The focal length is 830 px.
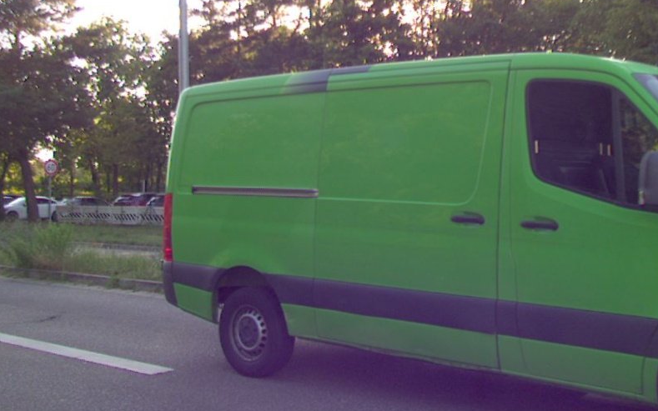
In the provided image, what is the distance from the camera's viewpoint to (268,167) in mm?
6400

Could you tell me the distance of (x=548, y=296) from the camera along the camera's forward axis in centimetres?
479

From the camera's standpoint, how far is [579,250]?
15.4 feet

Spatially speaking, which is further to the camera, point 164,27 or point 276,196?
point 164,27

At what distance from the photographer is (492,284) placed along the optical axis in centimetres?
508

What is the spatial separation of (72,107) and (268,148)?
3236cm

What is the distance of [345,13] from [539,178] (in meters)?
39.9

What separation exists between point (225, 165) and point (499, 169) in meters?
2.23

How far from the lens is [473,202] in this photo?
17.0 feet

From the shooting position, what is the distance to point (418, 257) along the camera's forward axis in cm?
544

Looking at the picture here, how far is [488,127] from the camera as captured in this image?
18.1ft

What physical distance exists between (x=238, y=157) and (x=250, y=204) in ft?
1.35

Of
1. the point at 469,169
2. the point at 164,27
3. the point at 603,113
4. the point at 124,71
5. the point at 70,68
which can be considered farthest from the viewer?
the point at 124,71

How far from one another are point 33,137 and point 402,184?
34387mm

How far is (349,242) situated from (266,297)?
85 cm

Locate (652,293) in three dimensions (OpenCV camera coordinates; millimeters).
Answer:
(1732, 454, 4427)

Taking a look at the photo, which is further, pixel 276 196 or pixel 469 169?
pixel 276 196

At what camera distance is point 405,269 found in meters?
5.51

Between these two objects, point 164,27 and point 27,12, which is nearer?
point 27,12

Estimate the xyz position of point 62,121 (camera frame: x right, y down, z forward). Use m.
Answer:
(-11.51, -3.55, 36.15)

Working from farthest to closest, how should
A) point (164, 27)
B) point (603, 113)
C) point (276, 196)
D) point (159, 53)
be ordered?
point (159, 53) > point (164, 27) > point (276, 196) > point (603, 113)

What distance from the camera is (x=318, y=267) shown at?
599cm

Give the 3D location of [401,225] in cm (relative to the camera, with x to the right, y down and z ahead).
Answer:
(49, 13, 551)
